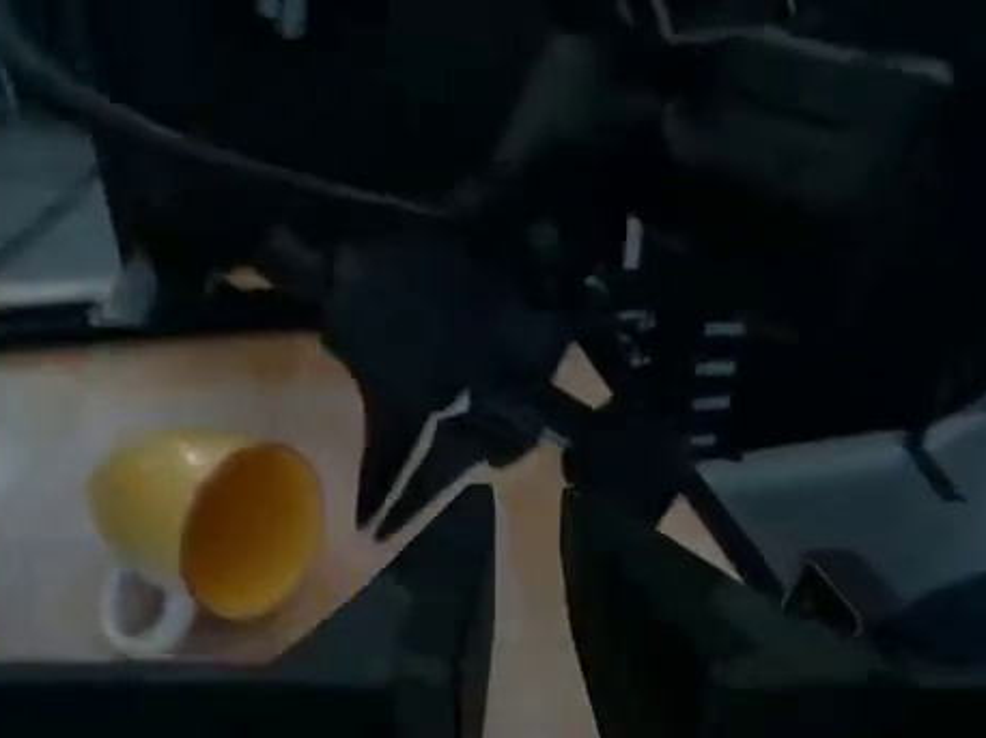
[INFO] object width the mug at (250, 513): 10.1 cm
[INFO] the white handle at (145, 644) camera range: 32.9 cm
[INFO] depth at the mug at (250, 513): 36.7 cm
